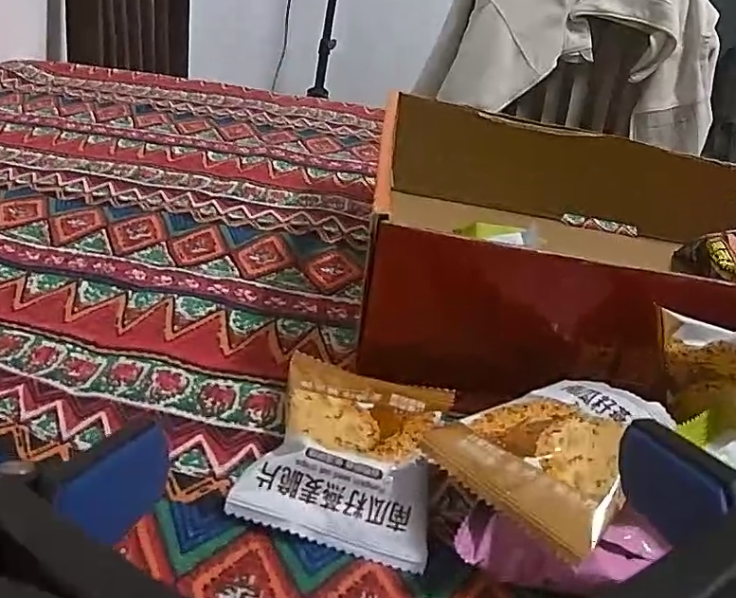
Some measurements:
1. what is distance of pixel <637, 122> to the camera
about 126.4 cm
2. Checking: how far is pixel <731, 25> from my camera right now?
about 207.7 cm
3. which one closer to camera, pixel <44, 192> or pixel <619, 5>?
pixel <44, 192>
